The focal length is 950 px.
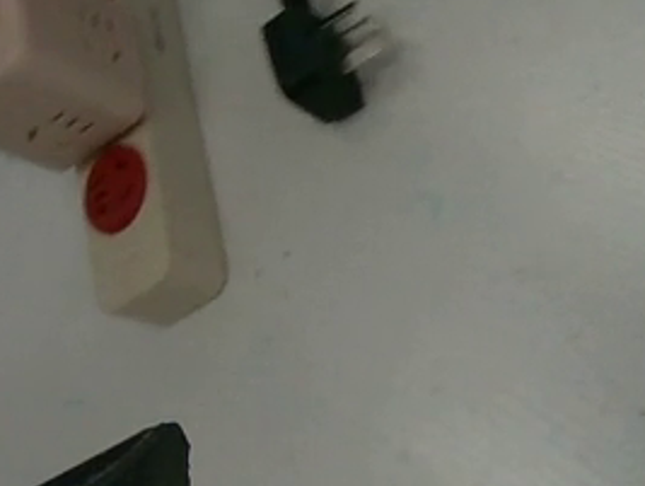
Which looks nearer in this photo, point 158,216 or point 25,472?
point 158,216

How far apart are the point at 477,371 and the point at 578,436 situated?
0.042 metres

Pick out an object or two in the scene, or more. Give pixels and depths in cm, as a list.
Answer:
- strip (160, 235): 37.2 cm

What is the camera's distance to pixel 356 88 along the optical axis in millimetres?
350

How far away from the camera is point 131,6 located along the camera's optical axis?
1.372 ft

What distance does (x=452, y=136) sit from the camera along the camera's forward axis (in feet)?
1.078

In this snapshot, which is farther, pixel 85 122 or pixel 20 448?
pixel 20 448

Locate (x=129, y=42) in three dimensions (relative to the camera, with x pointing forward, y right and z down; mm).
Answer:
(393, -73, -77)

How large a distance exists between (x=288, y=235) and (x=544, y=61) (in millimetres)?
118

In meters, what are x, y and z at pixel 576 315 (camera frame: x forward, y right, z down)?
(0.282, 0.077, 0.022)

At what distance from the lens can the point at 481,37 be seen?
330mm

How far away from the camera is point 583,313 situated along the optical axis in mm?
281

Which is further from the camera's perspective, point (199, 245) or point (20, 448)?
point (20, 448)

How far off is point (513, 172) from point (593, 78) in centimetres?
3.9

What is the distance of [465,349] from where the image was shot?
30.6 centimetres

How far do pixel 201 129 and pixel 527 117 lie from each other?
15.8 centimetres

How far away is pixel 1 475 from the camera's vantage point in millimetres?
458

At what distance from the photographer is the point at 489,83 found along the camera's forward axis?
0.323 meters
